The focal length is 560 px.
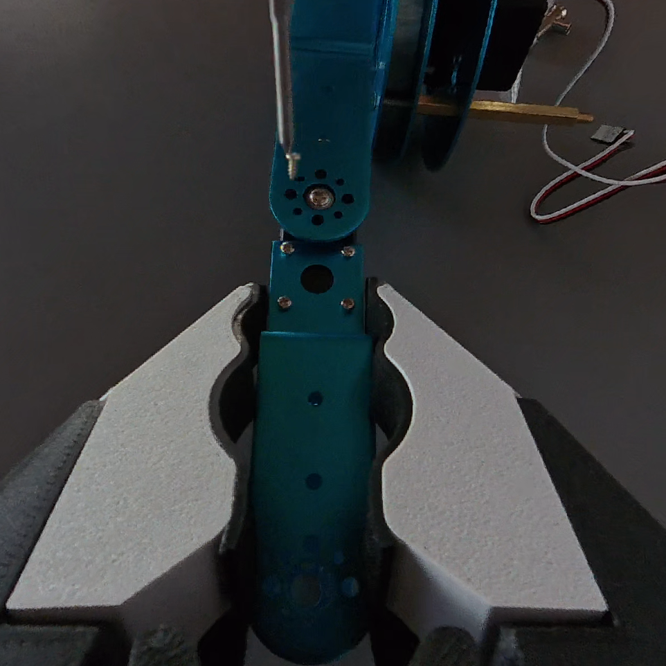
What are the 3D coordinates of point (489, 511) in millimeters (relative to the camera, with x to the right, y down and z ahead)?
(21, 24, 75)

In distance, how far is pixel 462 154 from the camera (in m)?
0.260

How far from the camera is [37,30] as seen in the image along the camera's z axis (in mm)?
286

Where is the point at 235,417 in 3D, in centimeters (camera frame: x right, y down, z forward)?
(-1.9, 1.6, 10.6)

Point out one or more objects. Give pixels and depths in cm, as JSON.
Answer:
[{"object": "small screw", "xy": [292, 165], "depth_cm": 14.0}, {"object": "dark grey table", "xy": [13, 106], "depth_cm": 25.3}]

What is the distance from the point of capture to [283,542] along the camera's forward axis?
10.4 cm

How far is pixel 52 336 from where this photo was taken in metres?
0.191

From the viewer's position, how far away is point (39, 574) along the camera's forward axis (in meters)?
0.066

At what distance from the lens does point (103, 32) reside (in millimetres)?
289

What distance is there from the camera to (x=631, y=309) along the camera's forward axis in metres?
0.219

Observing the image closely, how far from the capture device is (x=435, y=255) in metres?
0.225
